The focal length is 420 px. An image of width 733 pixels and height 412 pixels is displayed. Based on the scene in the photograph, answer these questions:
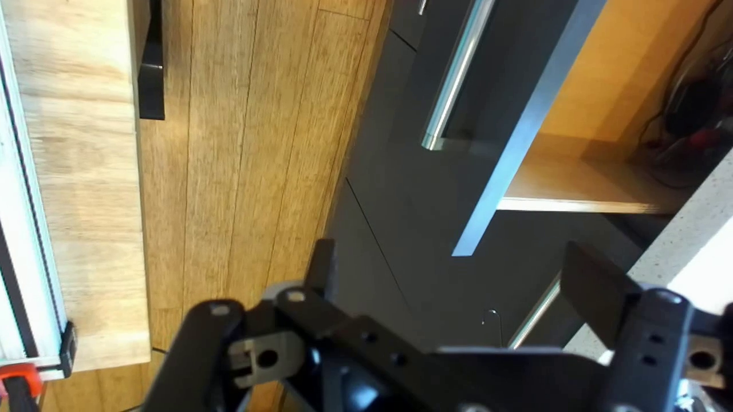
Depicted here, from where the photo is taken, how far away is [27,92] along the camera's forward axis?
28.4 cm

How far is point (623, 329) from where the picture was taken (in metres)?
0.095

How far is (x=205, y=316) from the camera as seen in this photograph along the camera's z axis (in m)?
0.103

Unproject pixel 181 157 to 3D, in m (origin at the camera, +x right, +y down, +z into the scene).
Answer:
(-0.496, -0.132, 1.110)

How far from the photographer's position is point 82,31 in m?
0.272

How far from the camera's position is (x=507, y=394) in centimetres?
8.2

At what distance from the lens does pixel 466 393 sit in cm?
7.3

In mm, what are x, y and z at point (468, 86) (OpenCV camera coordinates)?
(70, -86, 298)

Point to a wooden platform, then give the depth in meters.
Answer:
(80, 189), 0.340 meters

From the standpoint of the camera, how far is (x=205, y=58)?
987mm

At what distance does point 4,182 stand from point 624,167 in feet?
1.905

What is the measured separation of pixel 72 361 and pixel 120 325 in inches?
2.34

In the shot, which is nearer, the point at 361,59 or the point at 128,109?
the point at 128,109

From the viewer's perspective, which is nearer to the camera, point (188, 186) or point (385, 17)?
point (385, 17)

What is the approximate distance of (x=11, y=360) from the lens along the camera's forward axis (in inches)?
16.08

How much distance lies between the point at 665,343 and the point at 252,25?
105.2 centimetres

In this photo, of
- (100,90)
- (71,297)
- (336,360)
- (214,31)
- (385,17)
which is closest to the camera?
(336,360)

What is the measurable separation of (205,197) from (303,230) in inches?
13.10
